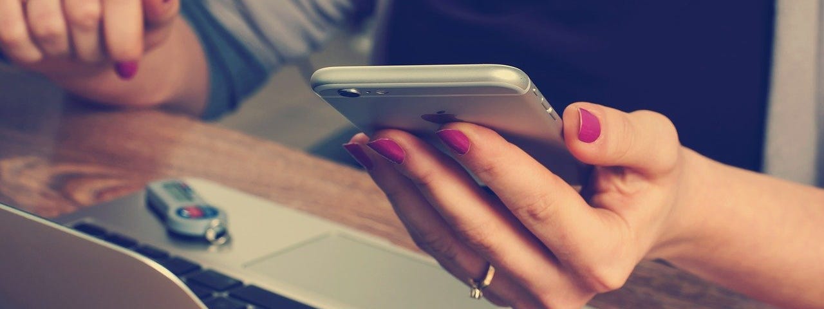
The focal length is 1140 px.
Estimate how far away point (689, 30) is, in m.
0.61
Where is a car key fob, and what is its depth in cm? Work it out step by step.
Pixel: (187, 211)
Edge pixels: (146, 185), (227, 238)
Size in pixels = sqrt((227 - 146)^2 + (238 - 185)^2) = 97 px
Real size: about 3.8 cm
Depth = focal length * real size / size in pixels = 1140 * 3.8 / 97 = 44.7 cm
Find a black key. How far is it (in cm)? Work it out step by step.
Pixel: (214, 280)
Edge pixels: (186, 277), (242, 284)
Size in pixels = sqrt((242 - 186)^2 + (284 - 277)^2) = 56 px
Real size: about 2.0 cm
Depth = focal length * real size / size in pixels = 1140 * 2.0 / 56 = 40.7 cm
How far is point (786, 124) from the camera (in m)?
0.56
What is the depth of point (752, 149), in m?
0.59
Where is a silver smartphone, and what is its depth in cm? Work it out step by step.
Pixel: (452, 103)
Edge pixels: (313, 76), (562, 126)
Size in pixels = sqrt((562 - 313)^2 + (126 - 76)^2) = 254 px
Real size: about 7.5 cm
Depth = focal length * real size / size in pixels = 1140 * 7.5 / 254 = 33.7 cm
